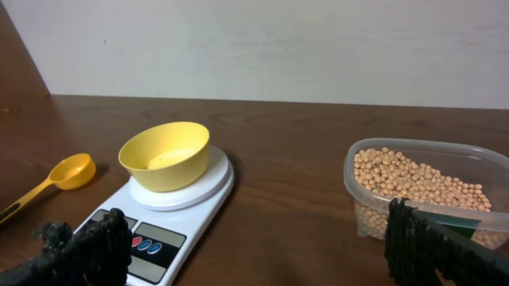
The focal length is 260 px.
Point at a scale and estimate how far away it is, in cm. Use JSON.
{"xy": [169, 217], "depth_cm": 30.8}
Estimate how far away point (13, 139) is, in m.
0.62
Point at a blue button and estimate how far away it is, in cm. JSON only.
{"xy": [156, 246], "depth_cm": 27.5}
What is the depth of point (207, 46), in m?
0.62
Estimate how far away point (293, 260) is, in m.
0.27
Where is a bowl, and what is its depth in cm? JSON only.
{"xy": [163, 156], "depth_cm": 38.0}
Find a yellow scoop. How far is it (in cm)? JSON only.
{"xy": [73, 171], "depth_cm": 42.2}
